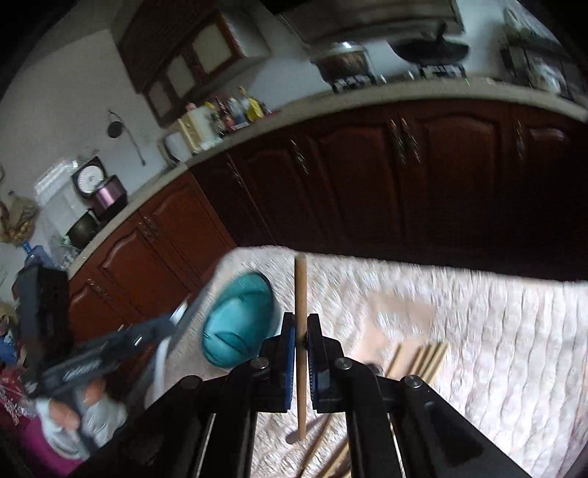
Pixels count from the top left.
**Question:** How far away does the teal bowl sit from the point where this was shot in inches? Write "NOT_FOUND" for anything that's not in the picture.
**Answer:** roughly 11.7 in

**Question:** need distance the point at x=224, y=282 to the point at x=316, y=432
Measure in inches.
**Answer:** roughly 14.0 in

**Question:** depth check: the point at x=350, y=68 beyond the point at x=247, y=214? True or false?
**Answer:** false

